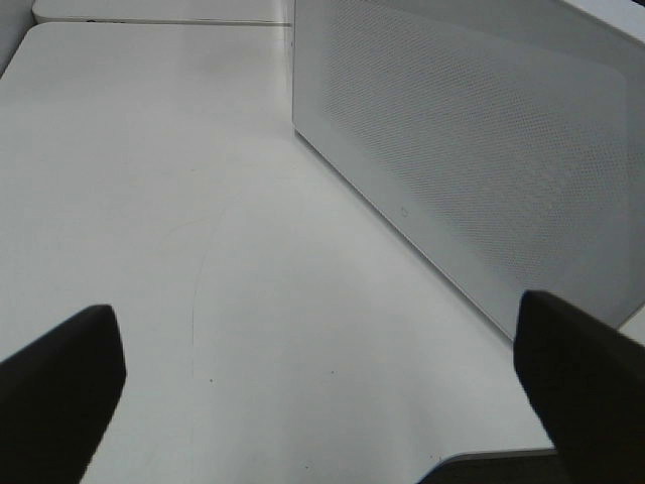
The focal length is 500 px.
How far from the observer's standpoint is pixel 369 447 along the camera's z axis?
0.35 metres

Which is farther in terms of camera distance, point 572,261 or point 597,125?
point 572,261

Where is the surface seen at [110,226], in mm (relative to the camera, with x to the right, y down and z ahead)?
(-197, 6, 469)

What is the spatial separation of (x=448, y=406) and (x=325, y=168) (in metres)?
0.27

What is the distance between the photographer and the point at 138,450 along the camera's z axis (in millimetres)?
342

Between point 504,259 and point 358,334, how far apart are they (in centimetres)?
12.9

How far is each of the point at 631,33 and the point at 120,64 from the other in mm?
586

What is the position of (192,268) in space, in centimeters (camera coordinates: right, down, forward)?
(-11.3, 4.3, 44.2)

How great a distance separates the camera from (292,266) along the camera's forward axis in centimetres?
44.9

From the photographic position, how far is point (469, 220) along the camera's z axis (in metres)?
0.38

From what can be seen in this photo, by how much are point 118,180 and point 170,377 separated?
22.5cm

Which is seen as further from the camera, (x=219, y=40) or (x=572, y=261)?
(x=219, y=40)

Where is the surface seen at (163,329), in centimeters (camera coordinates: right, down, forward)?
(-12.6, 8.8, 40.3)

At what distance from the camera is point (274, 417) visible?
0.36m

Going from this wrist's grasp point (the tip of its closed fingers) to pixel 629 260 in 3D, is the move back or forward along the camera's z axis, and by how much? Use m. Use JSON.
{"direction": "forward", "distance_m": 0.161}

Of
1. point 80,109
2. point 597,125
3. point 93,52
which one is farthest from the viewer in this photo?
point 93,52

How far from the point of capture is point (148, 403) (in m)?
0.36

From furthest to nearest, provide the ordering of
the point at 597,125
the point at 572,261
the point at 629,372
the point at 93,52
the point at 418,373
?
the point at 93,52
the point at 418,373
the point at 572,261
the point at 597,125
the point at 629,372

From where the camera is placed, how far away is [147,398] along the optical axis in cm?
36.6

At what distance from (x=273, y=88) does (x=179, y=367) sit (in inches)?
14.71

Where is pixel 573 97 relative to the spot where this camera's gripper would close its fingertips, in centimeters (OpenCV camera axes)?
(13.6, -9.7, 14.9)

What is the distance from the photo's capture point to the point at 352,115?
45.4 cm

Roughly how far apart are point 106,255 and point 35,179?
0.13 m

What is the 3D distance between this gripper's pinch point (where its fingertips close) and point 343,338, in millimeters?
291

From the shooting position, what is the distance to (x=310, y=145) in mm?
557

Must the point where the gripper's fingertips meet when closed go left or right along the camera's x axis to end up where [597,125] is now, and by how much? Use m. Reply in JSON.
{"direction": "right", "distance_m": 0.146}

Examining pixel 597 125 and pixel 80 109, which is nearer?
pixel 597 125
